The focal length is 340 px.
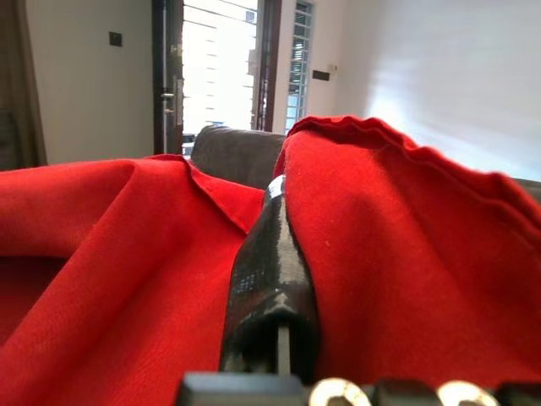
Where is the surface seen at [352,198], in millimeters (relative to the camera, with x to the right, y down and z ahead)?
(16, 0, 67)

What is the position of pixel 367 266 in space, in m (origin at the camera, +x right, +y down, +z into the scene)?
(0.017, 0.012, 0.061)

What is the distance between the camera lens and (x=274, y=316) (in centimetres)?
6.8

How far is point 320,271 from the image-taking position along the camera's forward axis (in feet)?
0.199

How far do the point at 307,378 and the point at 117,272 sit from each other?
5.2 cm

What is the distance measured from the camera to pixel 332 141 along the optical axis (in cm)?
8.3

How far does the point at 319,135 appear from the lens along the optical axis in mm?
86

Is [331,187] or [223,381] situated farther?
[331,187]

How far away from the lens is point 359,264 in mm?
61

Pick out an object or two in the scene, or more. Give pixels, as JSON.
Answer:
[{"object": "red cloth", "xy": [397, 246]}]

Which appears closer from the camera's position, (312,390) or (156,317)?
(312,390)

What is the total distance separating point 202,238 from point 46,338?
0.149 feet

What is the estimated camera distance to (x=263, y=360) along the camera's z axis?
7.1 centimetres

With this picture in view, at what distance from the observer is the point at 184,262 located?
100 millimetres

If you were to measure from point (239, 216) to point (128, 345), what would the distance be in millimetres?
48

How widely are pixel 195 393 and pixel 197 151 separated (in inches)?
37.75

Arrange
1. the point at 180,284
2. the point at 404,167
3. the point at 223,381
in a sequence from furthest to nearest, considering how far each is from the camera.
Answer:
the point at 180,284 > the point at 404,167 > the point at 223,381

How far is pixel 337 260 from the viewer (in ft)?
0.200
